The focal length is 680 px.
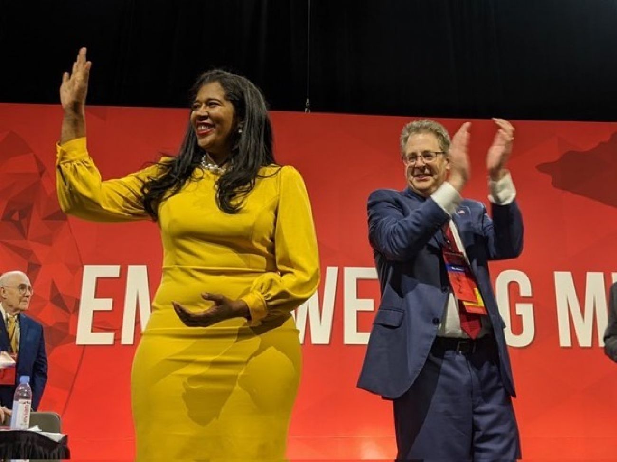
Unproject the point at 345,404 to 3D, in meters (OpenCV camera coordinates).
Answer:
(0.24, 1.14, 4.44)

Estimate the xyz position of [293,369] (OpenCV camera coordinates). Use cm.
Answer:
(-3, 30, 147)

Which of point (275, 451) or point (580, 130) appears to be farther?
point (580, 130)

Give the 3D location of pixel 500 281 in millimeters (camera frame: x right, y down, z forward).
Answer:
(1315, 343, 4641)

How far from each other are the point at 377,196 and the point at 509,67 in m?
3.68

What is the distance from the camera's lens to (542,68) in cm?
520

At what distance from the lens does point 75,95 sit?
1.51m

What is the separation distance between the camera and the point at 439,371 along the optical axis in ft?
5.59

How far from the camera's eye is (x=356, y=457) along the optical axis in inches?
167

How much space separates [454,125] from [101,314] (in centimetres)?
278

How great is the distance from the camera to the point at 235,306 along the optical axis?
4.38ft

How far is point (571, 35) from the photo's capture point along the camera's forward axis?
5188 millimetres

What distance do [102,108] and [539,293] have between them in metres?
3.33

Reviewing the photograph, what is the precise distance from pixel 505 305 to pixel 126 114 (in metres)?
2.97

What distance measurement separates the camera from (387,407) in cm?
448

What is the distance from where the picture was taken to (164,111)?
486 cm

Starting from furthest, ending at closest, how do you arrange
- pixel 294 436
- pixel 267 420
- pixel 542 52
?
pixel 542 52 > pixel 294 436 > pixel 267 420

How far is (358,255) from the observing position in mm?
4664

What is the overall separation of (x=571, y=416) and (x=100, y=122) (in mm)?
3790

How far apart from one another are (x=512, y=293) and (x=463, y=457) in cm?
316

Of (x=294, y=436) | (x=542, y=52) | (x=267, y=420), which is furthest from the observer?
(x=542, y=52)

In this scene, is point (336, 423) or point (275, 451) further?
point (336, 423)

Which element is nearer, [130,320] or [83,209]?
[83,209]
